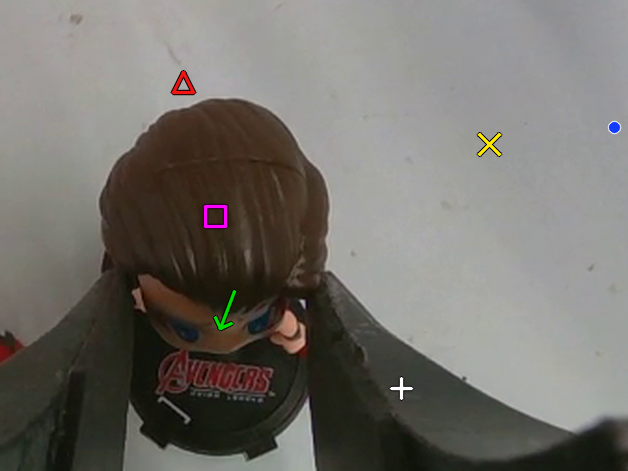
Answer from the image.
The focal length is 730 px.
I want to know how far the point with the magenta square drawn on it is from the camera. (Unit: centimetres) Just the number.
12.4
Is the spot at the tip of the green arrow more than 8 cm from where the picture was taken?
Yes
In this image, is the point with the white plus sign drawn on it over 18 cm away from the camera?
No
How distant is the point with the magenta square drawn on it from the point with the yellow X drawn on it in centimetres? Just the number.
17.2
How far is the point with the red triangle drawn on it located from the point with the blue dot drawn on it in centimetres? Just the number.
16.5
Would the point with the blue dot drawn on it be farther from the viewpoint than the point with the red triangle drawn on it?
Yes
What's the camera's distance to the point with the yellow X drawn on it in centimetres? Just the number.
27.3
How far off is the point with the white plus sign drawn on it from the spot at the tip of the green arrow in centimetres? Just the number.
5.5
